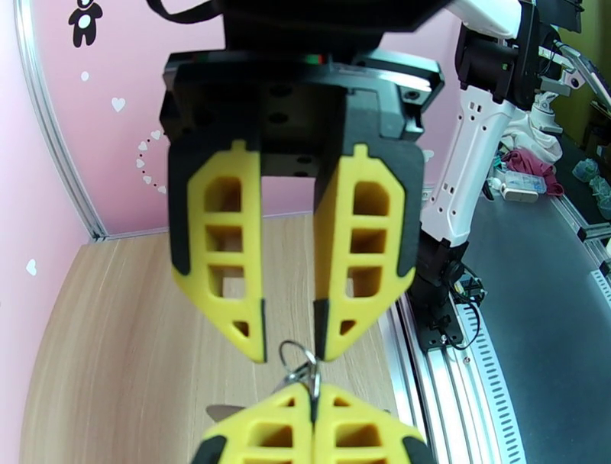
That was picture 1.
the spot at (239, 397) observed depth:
40 cm
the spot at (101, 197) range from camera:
70 cm
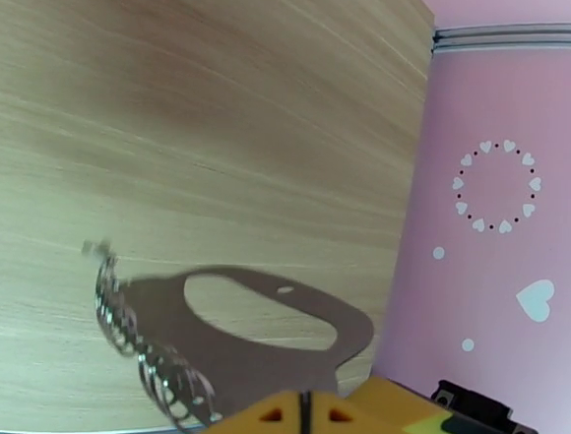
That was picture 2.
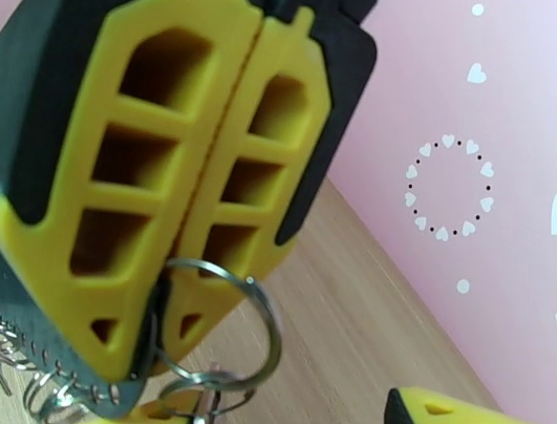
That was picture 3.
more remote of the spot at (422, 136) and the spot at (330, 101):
The spot at (422, 136)
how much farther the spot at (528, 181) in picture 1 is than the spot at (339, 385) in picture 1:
25 cm
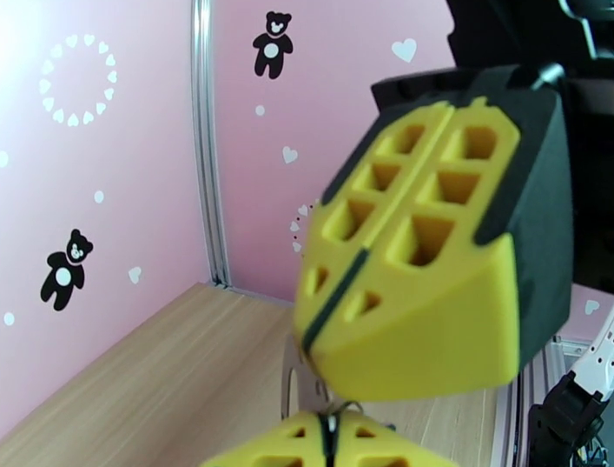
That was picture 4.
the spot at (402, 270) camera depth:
6 cm
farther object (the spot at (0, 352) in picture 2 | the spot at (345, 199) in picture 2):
The spot at (345, 199) in picture 2
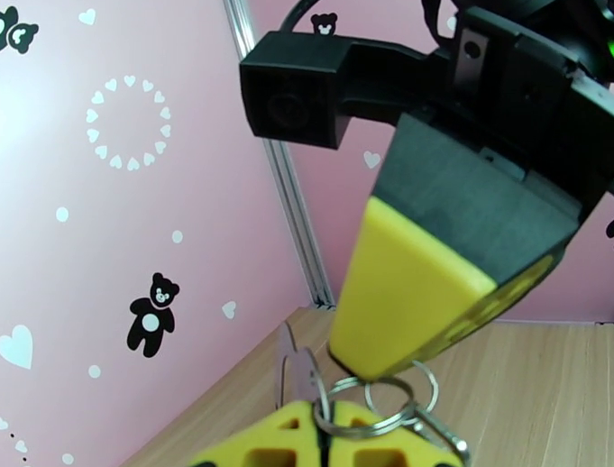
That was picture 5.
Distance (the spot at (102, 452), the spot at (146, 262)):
36 cm
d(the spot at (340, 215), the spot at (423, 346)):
76 cm
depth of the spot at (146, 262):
62 cm
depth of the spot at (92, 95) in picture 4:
55 cm
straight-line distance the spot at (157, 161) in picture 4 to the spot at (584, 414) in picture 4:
86 cm
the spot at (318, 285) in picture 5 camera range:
93 cm
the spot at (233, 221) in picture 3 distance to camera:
6 cm
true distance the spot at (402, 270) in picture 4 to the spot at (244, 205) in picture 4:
81 cm
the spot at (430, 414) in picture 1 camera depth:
36 cm
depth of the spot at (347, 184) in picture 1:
9 cm
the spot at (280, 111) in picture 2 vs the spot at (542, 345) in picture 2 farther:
The spot at (542, 345) in picture 2
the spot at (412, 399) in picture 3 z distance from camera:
8 cm
